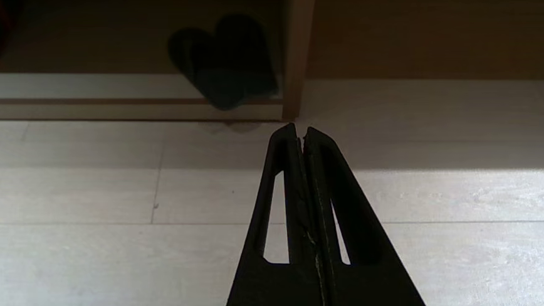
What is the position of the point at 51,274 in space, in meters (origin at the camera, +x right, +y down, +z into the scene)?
(-0.396, 0.219, 0.718)

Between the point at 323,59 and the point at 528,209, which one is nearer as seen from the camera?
the point at 528,209

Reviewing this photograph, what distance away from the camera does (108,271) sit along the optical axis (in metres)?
0.727

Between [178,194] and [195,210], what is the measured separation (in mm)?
51

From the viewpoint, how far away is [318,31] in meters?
1.099

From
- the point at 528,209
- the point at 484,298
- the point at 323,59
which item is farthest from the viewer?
the point at 323,59

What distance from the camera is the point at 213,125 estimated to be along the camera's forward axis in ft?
3.025

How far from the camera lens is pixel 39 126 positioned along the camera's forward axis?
89.9cm

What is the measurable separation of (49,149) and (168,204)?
302mm

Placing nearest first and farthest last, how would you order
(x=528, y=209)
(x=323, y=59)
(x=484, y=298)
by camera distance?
(x=484, y=298)
(x=528, y=209)
(x=323, y=59)

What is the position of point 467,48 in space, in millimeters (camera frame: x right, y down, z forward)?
(527, -283, 1094)

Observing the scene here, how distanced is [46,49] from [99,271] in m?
0.541

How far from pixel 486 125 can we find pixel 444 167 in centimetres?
17.4

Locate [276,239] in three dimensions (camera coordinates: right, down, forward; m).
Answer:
(0.006, 0.154, 0.726)

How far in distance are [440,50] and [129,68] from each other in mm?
796

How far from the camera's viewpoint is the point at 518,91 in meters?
1.014

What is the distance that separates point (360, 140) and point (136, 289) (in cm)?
55.4

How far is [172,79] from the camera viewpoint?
0.891m

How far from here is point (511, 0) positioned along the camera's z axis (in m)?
1.216

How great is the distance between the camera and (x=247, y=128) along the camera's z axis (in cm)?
92.1

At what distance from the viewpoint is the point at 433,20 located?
1.149 meters

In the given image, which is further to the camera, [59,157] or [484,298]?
[59,157]

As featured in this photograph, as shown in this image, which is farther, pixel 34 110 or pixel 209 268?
pixel 34 110
